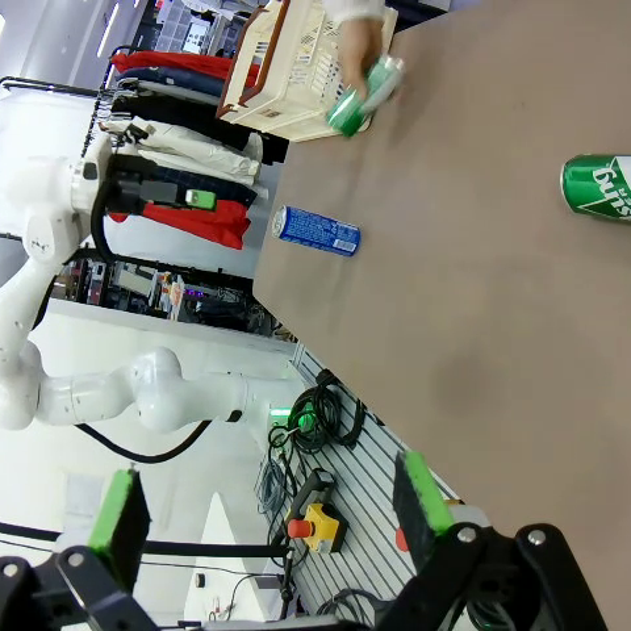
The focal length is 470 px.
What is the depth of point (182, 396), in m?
0.98
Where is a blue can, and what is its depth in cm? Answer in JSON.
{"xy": [299, 226], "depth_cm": 69.6}
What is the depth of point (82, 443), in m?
2.08
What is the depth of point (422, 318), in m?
0.56
